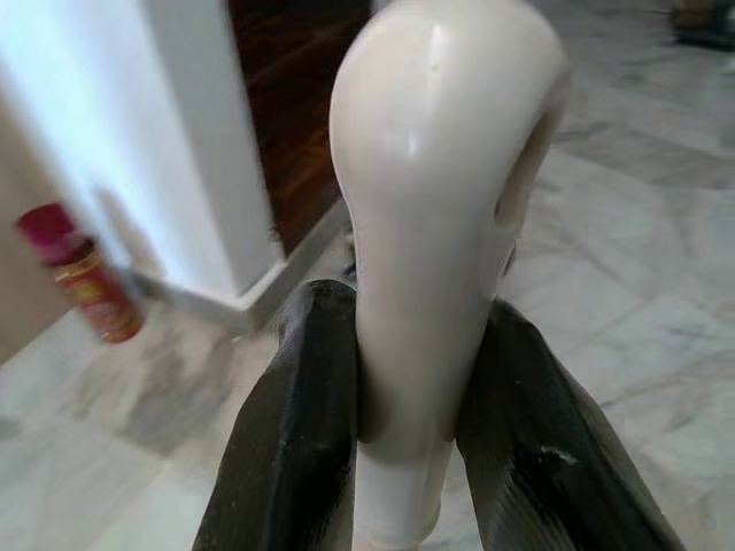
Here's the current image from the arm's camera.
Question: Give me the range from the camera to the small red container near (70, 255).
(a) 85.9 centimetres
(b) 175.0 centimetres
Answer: (a)

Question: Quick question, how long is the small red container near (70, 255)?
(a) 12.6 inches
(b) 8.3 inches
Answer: (a)

